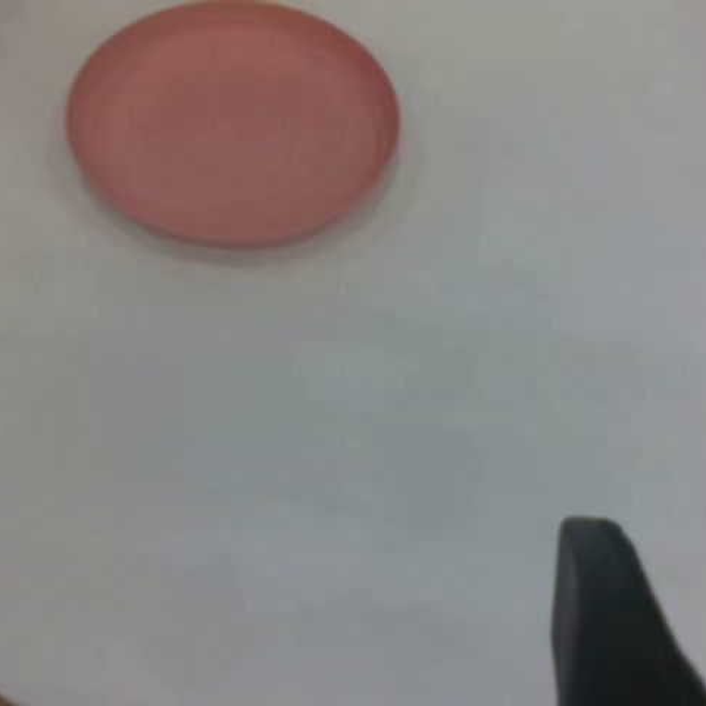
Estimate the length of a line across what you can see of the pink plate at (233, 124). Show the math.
Physical span ≈ 20.4 cm
Edge pixels: (68, 123), (399, 123)
Apparent span = 399 - 68 = 331 px
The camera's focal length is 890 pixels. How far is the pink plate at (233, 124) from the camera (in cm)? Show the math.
Depth = focal length * physical span / apparent span = 890 * 20.4 / 331 = 54.9 cm
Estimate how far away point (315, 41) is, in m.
0.603
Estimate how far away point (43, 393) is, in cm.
46.8
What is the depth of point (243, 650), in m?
0.411
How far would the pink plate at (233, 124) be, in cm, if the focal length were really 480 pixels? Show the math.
Depth = focal length * physical span / apparent span = 480 * 20.4 / 331 = 29.6 cm
